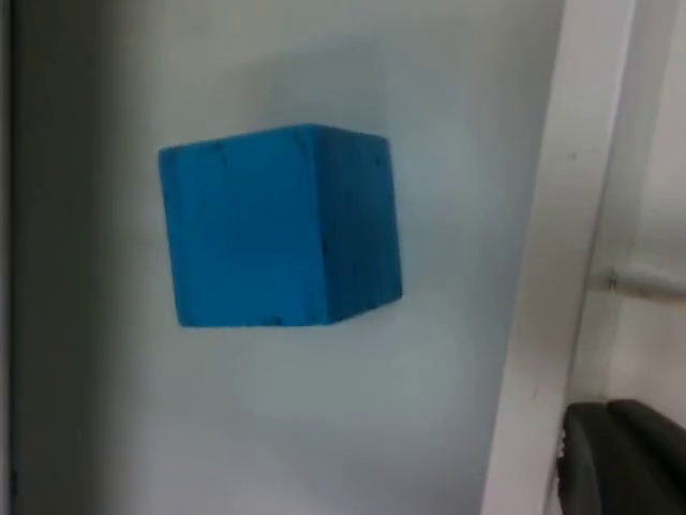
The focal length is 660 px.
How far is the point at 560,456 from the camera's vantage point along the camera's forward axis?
0.117 metres

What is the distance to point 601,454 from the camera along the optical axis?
97 millimetres

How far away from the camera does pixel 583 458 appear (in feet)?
0.340

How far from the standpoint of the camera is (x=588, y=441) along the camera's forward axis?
0.102 metres

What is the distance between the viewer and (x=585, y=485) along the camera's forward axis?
4.02 inches

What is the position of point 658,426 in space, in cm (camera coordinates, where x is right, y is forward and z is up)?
(5.0, 10.6, -2.5)

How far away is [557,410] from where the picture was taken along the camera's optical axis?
0.374ft

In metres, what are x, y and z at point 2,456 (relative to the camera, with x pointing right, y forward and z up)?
(-0.103, 0.199, -0.056)

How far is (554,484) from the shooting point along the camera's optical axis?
0.382 feet

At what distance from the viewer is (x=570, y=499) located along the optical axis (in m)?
0.114

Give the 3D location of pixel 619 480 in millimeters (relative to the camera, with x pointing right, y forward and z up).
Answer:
(37, 90, -28)

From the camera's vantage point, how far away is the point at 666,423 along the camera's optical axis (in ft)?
0.353
